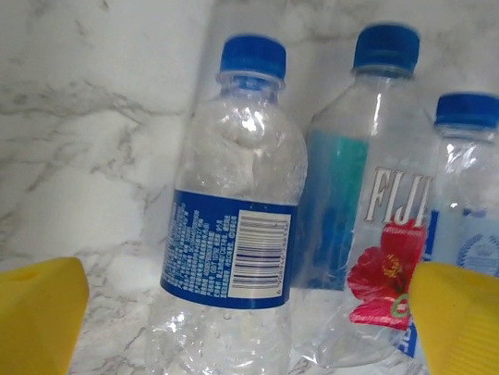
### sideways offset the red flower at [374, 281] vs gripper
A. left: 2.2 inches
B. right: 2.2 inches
B

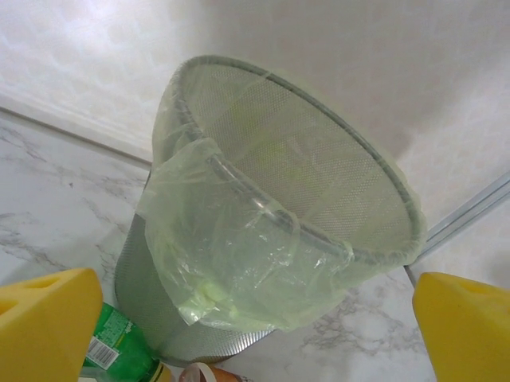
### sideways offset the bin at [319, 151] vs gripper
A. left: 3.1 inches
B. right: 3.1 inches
B

